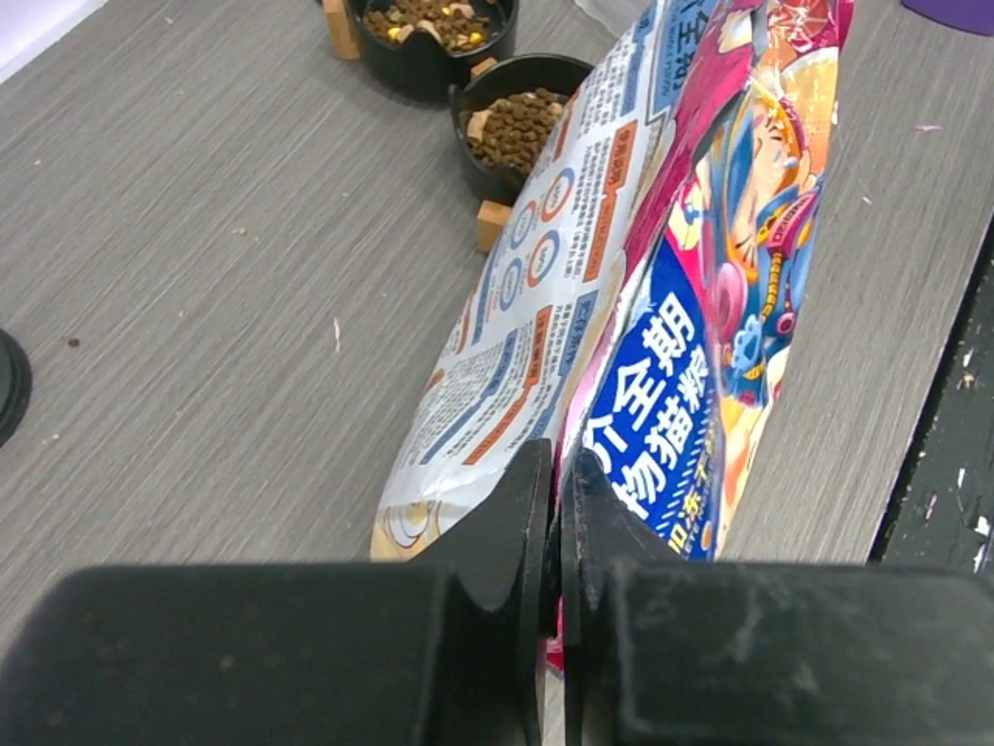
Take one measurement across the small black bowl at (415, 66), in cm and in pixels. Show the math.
True size ≈ 11.6 cm
Opposite edges: (359, 52), (511, 52)
Apparent size = 511 − 359 = 152 px
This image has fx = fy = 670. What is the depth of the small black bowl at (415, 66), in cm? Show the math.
Depth = focal length × true size ÷ apparent size = 670 × 11.6 ÷ 152 = 51.1 cm
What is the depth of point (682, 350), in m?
0.210
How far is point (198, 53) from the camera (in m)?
0.525
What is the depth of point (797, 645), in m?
0.032
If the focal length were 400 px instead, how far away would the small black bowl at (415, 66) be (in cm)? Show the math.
Depth = focal length × true size ÷ apparent size = 400 × 11.6 ÷ 152 = 30.5 cm
